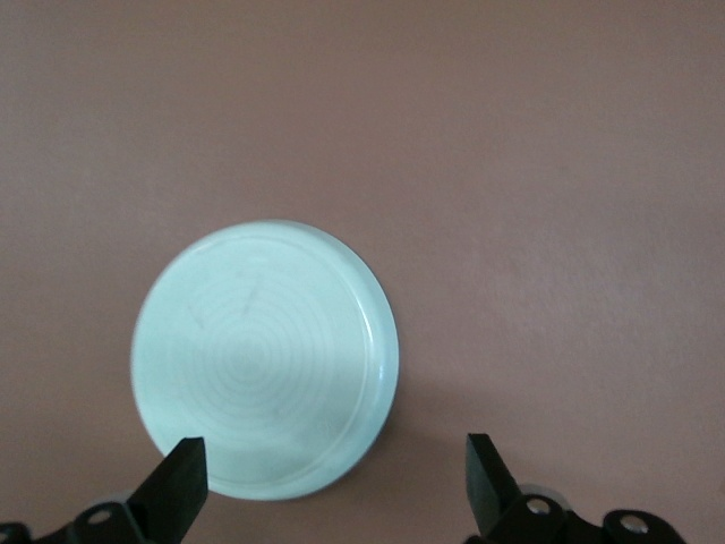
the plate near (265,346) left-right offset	left: 52 millimeters
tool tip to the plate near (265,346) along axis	108 millimeters
